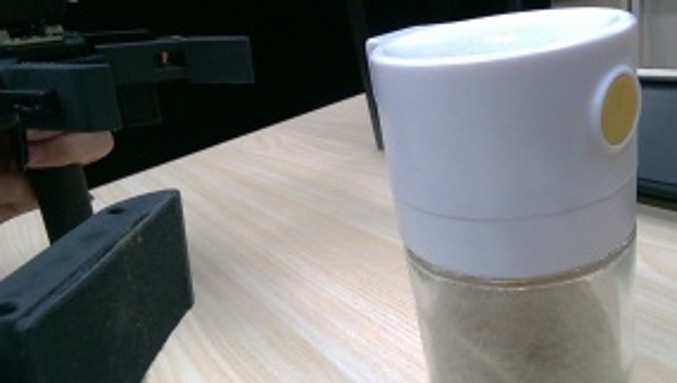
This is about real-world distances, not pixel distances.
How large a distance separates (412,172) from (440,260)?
0.022m

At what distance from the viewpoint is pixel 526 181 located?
0.100m

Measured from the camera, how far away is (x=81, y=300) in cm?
7.1

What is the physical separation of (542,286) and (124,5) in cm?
136.5

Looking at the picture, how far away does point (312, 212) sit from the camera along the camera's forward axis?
1.206 feet

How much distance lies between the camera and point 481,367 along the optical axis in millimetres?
127

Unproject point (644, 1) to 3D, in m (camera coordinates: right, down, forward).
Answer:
(0.976, -0.605, 1.527)

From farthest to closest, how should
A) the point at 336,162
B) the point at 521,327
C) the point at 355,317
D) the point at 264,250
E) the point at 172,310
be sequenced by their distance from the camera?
the point at 336,162
the point at 264,250
the point at 355,317
the point at 521,327
the point at 172,310

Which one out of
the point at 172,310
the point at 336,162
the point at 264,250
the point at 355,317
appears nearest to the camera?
the point at 172,310

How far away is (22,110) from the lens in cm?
20.9

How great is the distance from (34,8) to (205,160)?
0.278 metres

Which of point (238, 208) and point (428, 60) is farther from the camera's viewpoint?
point (238, 208)

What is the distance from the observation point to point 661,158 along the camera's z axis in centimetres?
32.6

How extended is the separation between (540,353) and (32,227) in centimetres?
46.6

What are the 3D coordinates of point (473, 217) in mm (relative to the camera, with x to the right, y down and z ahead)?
(29, 5, 107)

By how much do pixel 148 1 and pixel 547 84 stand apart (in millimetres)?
1378

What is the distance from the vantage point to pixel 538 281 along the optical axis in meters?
0.110

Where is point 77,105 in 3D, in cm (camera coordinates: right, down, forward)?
(-9.5, -3.2, 19.9)

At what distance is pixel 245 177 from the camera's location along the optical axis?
1.529 ft

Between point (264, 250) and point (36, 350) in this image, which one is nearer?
point (36, 350)

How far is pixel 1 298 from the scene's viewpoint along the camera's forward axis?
66mm

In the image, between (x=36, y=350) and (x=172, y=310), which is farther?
(x=172, y=310)

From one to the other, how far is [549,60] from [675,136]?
1.085 ft
